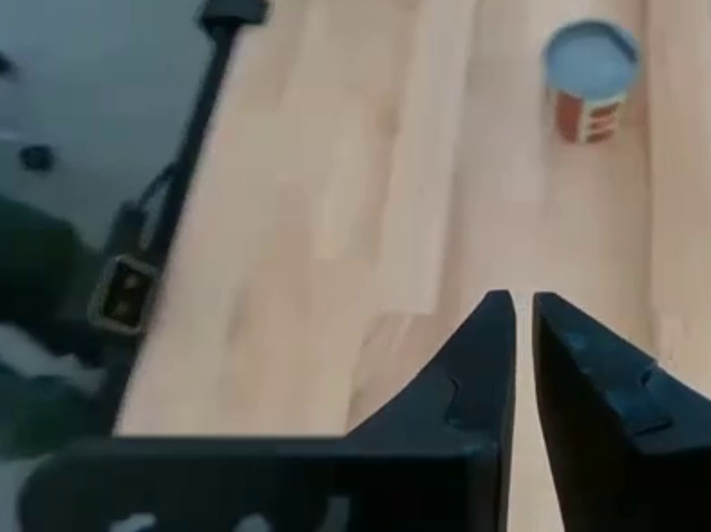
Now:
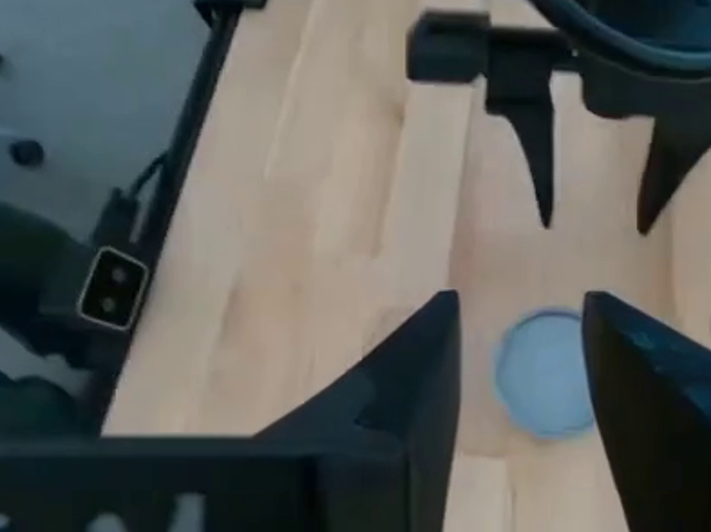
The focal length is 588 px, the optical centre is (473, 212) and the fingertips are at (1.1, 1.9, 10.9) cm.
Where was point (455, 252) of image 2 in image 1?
[445, 257]
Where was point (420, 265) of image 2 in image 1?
[413, 268]
